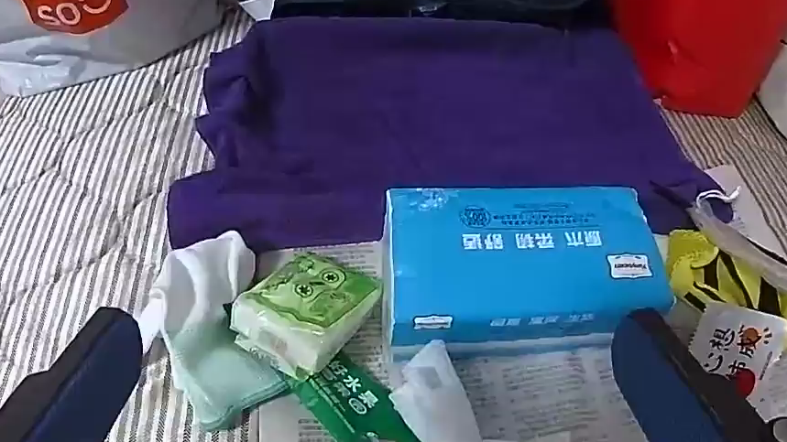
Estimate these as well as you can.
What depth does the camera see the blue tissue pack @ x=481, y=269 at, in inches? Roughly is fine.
11 in
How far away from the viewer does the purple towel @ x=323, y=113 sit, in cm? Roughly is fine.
44 cm
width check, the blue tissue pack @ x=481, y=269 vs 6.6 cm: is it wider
yes
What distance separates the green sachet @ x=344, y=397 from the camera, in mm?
272 mm
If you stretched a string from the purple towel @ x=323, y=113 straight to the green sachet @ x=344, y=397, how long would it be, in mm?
235 mm
